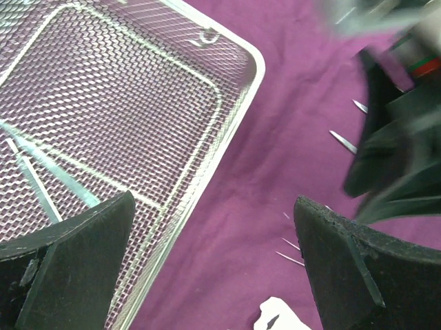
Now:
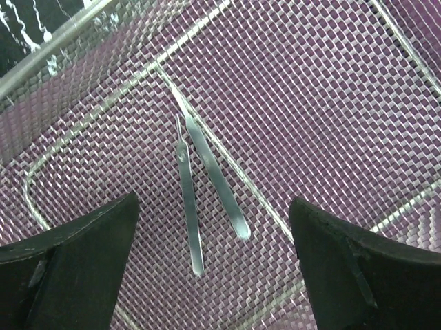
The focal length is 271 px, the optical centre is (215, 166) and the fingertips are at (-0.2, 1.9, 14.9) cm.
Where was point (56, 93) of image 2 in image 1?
out of view
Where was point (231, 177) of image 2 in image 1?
[87, 178]
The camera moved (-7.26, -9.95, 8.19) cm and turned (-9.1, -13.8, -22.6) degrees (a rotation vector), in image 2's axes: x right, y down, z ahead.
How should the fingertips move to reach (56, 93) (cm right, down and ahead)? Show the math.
In image 1: out of view, so can't triangulate
Depth by eye ≈ 18.3 cm
Right of the camera = (x − centre x) × depth ÷ focal length = (56 − 215) × 18.3 ÷ 271 = -10.7 cm
Down from the camera = (y − centre y) × depth ÷ focal length = (93 − 166) × 18.3 ÷ 271 = -4.9 cm
From the fingertips = (right, down, depth) − fingertips = (-10.7, -4.9, 18.3) − (-0.2, 1.9, 14.9) = (-10.5, -6.8, 3.4) cm
Between the fingers? no
